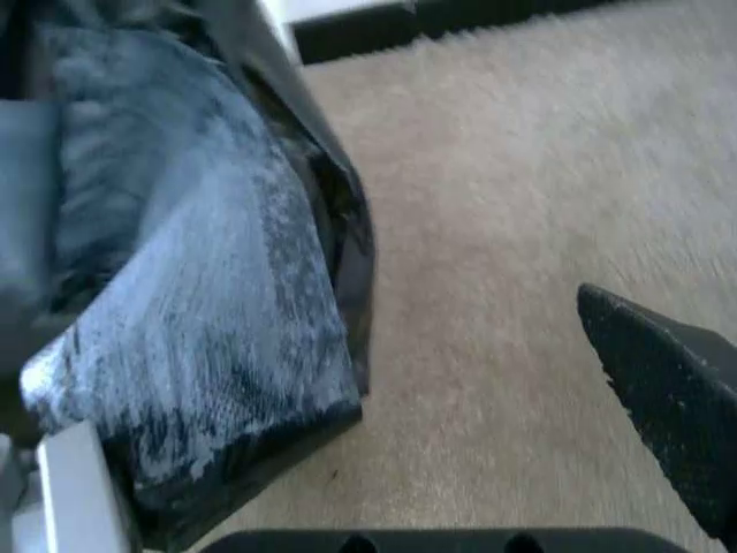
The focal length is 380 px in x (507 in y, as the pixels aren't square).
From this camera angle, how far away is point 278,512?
317 mm

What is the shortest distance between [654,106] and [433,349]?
0.267 meters

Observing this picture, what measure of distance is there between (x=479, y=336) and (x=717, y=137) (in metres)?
0.242

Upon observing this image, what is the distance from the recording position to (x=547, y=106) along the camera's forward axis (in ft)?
1.224

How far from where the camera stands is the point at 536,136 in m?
0.366

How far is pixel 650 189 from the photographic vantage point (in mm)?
320

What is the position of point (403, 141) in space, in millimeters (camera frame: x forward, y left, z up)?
(408, -43, 113)

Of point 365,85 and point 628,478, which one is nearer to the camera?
point 628,478

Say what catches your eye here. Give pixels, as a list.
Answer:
- bag (196, 300)

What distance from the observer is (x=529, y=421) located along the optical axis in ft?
0.946

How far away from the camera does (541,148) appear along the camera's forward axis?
360 mm

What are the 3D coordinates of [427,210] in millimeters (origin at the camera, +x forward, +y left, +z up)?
(372, -63, 51)

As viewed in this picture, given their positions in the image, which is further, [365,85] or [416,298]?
[365,85]

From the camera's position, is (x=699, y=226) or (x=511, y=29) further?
(x=511, y=29)

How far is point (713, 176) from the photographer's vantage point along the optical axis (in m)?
0.309

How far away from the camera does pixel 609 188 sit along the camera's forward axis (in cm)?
33.0

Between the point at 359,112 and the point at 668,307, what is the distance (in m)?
0.329

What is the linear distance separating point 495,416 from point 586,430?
0.065 metres
